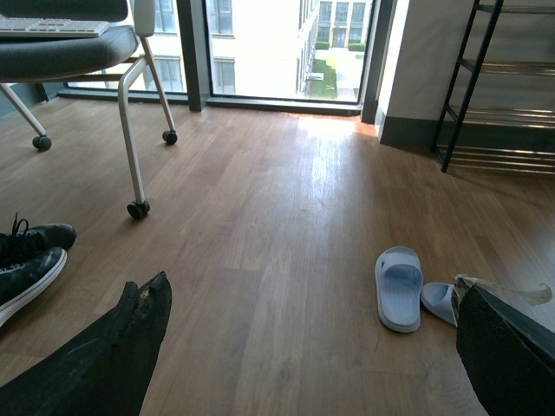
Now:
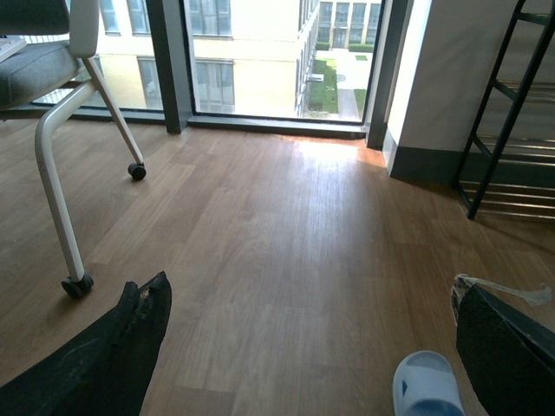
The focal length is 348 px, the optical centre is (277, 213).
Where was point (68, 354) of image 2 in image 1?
on the gripper
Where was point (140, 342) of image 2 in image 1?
on the gripper
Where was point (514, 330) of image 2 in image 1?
on the gripper
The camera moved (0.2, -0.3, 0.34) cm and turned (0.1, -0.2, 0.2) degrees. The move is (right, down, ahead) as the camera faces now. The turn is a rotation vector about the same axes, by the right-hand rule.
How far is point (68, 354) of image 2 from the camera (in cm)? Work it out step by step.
Same point in image 1: it moves with the camera, so can't triangulate
Estimated depth: about 6.8 cm
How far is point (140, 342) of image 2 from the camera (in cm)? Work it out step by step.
Same point in image 1: it moves with the camera, so can't triangulate
Estimated depth: about 8.1 cm
